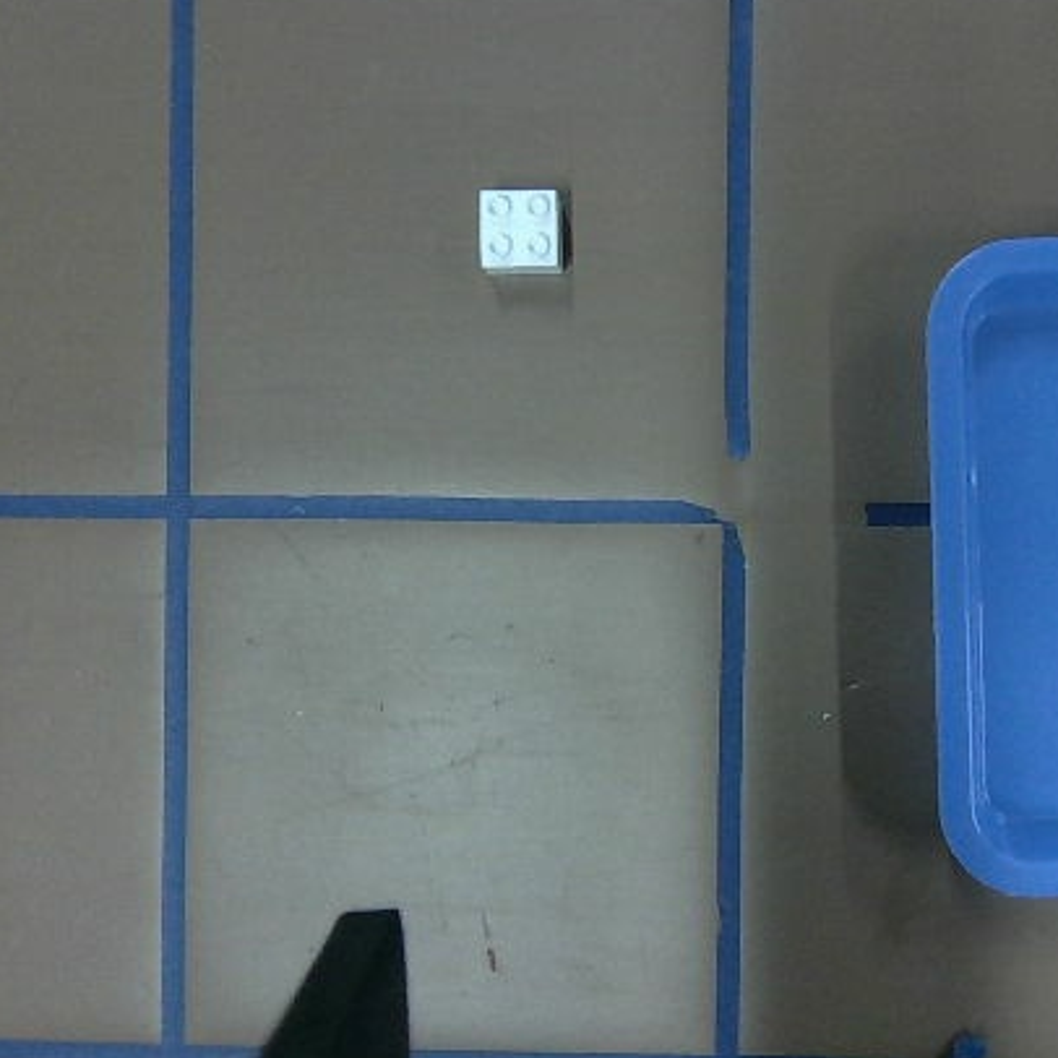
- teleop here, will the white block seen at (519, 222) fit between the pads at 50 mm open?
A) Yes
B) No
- A)
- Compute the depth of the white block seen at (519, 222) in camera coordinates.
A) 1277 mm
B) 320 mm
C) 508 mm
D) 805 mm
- C)
